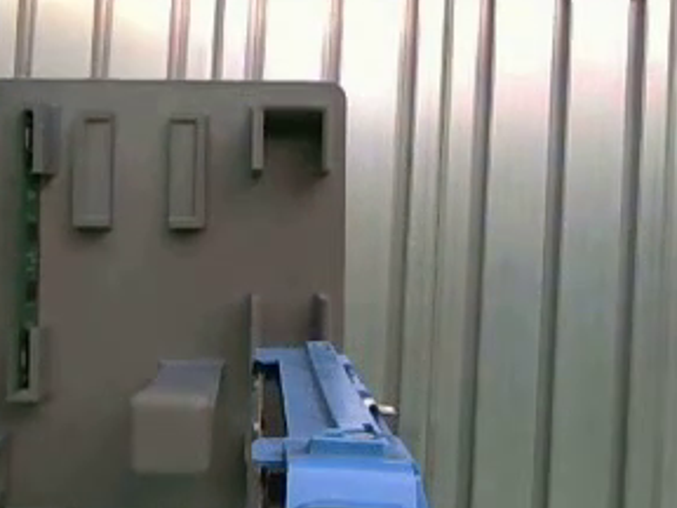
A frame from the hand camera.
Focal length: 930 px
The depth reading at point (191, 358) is 18.3 inches.
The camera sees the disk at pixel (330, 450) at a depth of 5.2 inches.
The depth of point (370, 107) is 18.9 inches.
